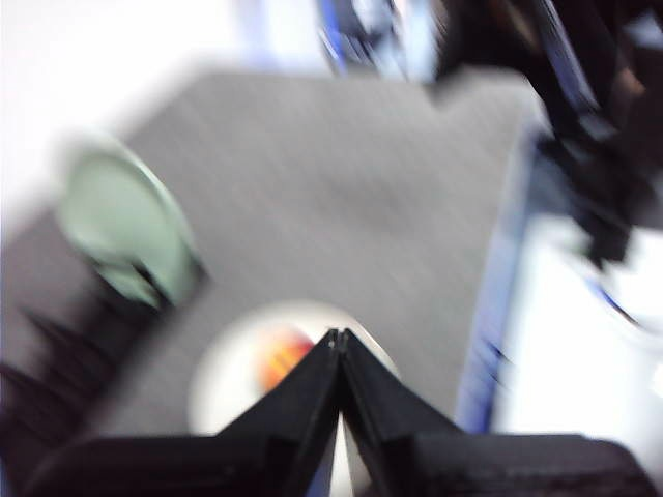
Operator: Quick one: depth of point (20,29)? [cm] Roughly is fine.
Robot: Roughly 76 cm.
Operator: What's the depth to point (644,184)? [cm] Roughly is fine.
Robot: Roughly 45 cm.
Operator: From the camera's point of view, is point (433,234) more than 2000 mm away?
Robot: No.
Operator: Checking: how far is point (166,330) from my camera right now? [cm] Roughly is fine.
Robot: Roughly 57 cm.
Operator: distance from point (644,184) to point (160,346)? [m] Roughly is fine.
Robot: Roughly 0.54 m.
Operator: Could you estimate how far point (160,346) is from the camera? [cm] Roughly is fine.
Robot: Roughly 56 cm.
